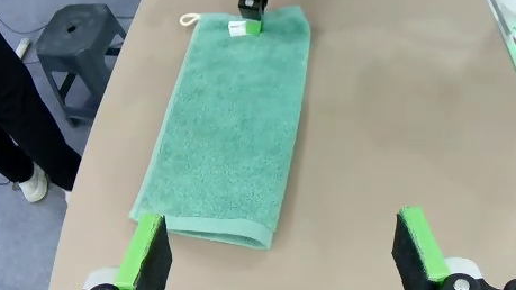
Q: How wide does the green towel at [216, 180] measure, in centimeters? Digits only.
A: 17
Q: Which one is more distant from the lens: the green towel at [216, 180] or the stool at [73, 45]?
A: stool
